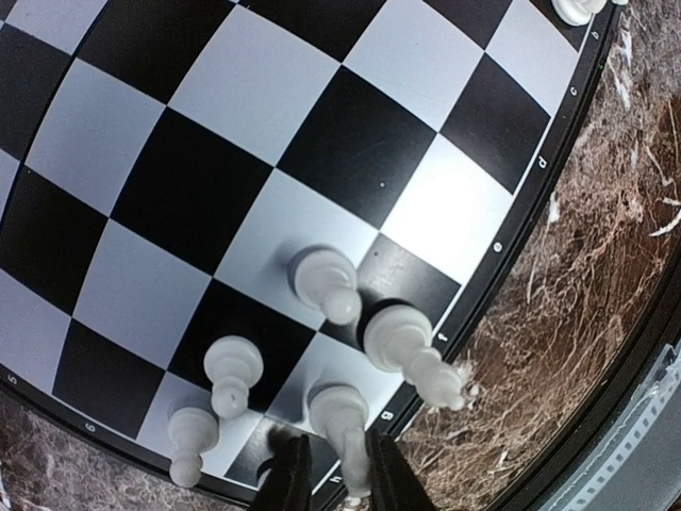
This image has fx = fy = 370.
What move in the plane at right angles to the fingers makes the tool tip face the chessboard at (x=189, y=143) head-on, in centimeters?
Aligning the claw with the chessboard in the gripper frame takes 3.7 centimeters to the left and 7.9 centimeters up.

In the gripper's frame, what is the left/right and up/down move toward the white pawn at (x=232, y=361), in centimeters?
Aligning the claw with the white pawn at (x=232, y=361) in the gripper's frame takes 2.7 centimeters to the left and 2.8 centimeters up.

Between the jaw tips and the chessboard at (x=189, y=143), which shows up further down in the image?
The jaw tips are further down in the image.

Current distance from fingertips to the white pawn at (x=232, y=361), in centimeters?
The white pawn at (x=232, y=361) lies roughly 3.9 centimeters from the fingertips.

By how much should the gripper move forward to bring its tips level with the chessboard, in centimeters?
Along the gripper's pointing direction, the chessboard lies ahead of the fingertips by 2.2 centimeters.

